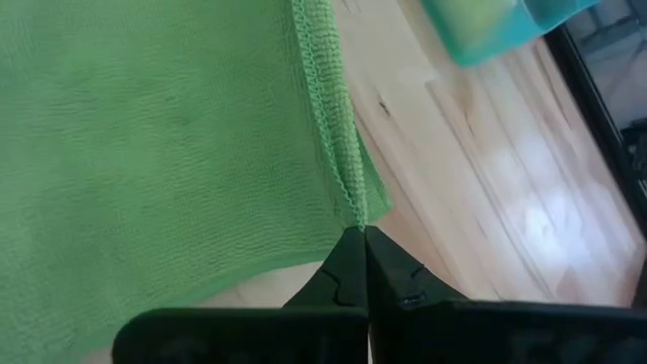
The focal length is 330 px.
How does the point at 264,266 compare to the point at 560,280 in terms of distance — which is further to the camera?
the point at 560,280

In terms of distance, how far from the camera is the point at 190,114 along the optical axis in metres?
0.16

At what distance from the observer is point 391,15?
256 millimetres

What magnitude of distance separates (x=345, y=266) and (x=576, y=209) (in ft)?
1.24

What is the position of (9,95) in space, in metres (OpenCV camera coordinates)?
(-0.123, -0.034, 0.127)

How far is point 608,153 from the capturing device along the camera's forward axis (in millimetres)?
408

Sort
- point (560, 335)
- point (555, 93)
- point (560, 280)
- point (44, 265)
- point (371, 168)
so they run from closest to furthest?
1. point (560, 335)
2. point (44, 265)
3. point (371, 168)
4. point (560, 280)
5. point (555, 93)

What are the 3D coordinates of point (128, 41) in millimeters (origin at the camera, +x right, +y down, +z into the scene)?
(-92, -66, 152)

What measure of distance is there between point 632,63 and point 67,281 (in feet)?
12.85

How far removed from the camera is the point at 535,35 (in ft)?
0.92

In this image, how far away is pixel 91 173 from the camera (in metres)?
0.13

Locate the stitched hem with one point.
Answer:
[324,101]

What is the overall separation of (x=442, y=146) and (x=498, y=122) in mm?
90

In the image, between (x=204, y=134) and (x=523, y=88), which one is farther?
(x=523, y=88)

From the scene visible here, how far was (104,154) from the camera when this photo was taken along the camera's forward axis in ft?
0.45

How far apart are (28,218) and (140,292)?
4.9 centimetres

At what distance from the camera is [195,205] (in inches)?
5.96

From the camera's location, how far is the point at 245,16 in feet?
0.58
